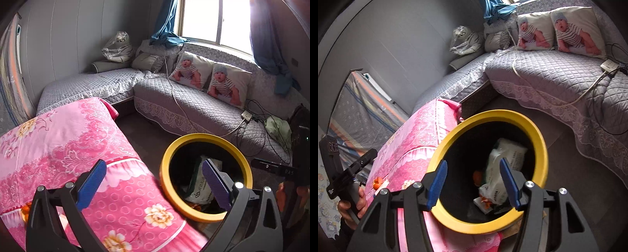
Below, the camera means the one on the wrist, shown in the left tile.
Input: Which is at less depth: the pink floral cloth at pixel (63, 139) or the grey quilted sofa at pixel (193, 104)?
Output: The pink floral cloth is in front.
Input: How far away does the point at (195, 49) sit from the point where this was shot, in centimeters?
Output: 115 cm.
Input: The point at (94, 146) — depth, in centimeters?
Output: Roughly 26 cm from the viewpoint.
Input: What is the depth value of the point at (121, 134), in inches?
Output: The depth is 14 in.
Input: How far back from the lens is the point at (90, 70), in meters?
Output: Somewhere near 1.44 m.
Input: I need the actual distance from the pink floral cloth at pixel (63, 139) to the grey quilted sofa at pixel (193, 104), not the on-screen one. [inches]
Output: Close to 29 in.
